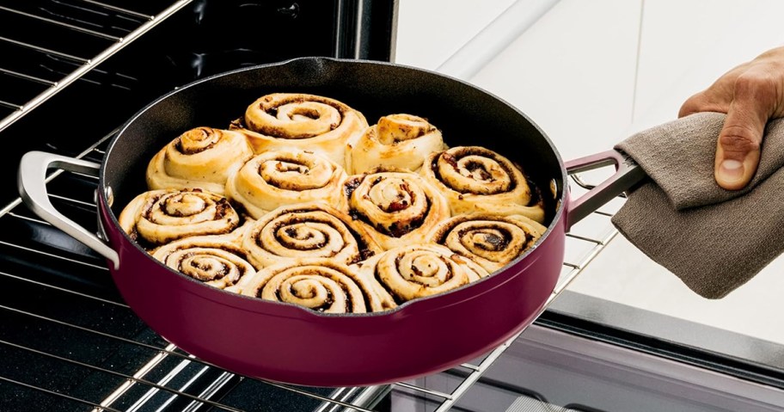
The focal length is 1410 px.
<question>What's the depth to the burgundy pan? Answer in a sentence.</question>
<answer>The image puts the burgundy pan at a depth of 33.1 inches.</answer>
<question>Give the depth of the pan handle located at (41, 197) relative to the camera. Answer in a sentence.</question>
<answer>Along the camera's viewing axis, the pan handle located at (41, 197) is 35.9 inches out.</answer>
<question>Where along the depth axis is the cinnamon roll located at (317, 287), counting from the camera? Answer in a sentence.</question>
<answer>Relative to the camera, the cinnamon roll located at (317, 287) sits at a depth of 35.6 inches.</answer>
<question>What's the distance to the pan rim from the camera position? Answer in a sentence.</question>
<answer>The depth at the pan rim is 32.8 inches.</answer>
